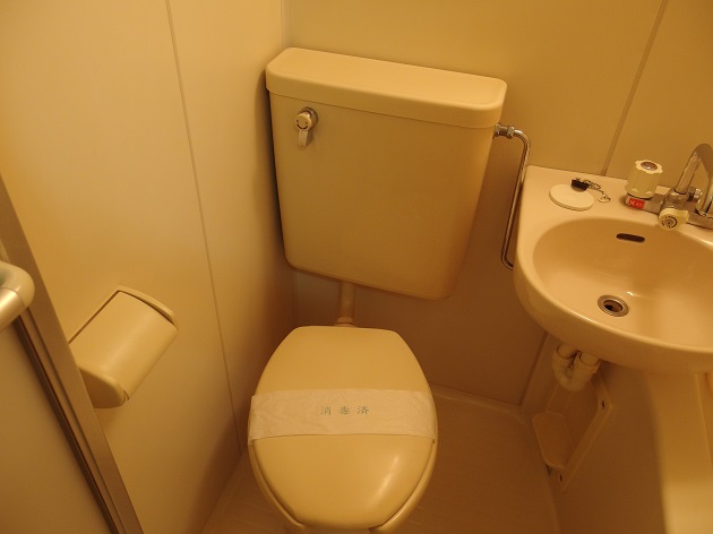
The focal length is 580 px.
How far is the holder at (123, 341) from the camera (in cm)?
82.1
